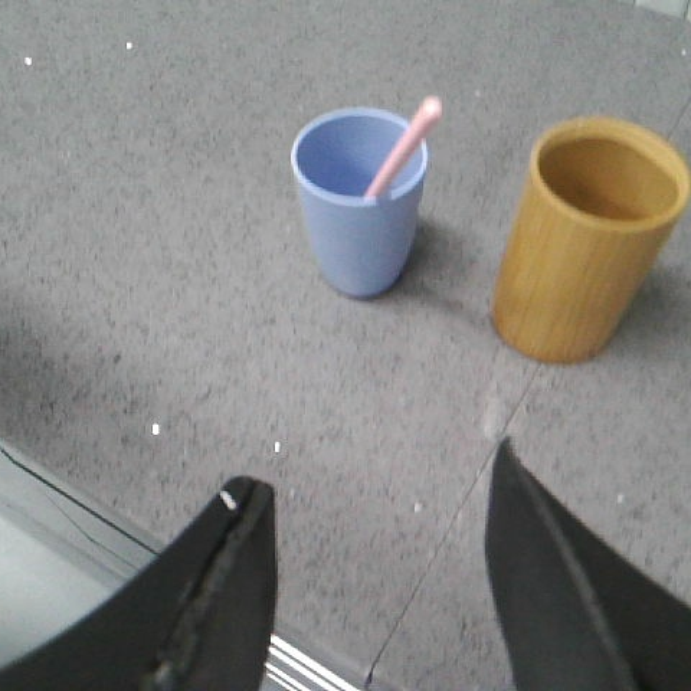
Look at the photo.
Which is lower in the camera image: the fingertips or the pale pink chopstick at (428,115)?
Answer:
the fingertips
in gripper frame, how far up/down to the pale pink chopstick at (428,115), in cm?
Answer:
5.1 centimeters up
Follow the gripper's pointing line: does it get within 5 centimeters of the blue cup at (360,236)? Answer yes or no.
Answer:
yes
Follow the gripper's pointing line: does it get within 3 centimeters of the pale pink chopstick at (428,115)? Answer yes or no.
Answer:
no
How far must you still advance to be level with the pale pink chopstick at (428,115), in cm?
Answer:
~19.5 centimeters
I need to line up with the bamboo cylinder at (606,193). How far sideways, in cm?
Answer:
13.6 centimeters to the right
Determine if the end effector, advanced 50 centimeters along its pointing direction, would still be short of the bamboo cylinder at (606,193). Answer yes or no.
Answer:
no
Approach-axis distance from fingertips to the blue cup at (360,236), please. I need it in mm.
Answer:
~302 millimeters
